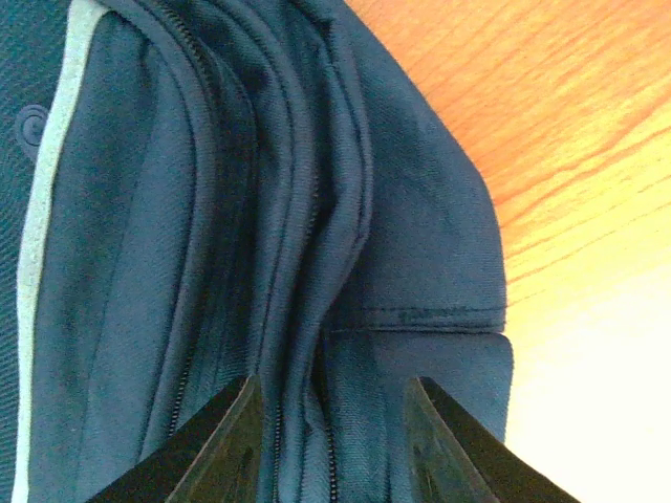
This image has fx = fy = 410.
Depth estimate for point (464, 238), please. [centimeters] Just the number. 13.4
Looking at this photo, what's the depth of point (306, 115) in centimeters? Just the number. 13.0
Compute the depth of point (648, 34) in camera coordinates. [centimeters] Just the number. 12.7
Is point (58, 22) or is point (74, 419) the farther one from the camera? point (74, 419)
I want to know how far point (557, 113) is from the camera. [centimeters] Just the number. 13.9
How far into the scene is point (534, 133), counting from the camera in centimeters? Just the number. 14.2
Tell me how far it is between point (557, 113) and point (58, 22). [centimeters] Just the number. 16.8
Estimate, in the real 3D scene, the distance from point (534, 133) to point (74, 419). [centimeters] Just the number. 20.0
